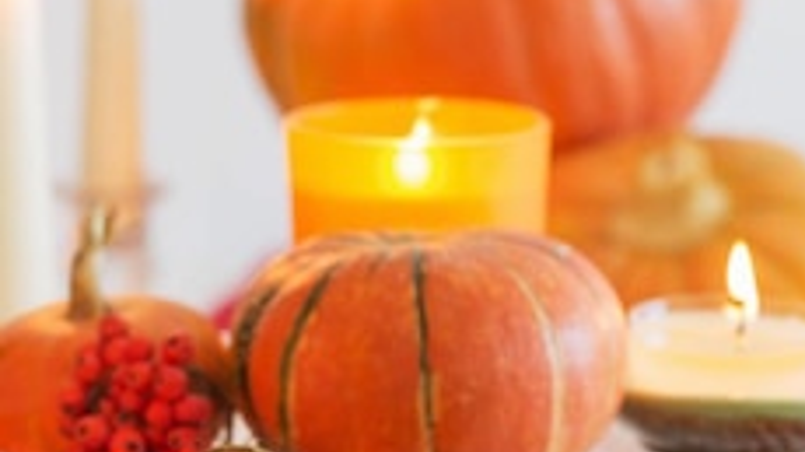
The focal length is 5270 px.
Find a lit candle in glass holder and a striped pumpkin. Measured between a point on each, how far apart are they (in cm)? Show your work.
Lit candle in glass holder: pixel (418, 166), depth ~ 174.1 cm
Striped pumpkin: pixel (428, 362), depth ~ 155.4 cm
Gap across the image ~ 6.5 cm
Depth gap = 174.1 - 155.4 = 18.7 cm
Total distance = sqrt(gap across the image**2 + depth gap**2) = sqrt(6.5**2 + 18.7**2) = 19.8 cm
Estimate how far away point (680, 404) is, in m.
1.687
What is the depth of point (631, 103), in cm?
205.5
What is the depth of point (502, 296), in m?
1.562
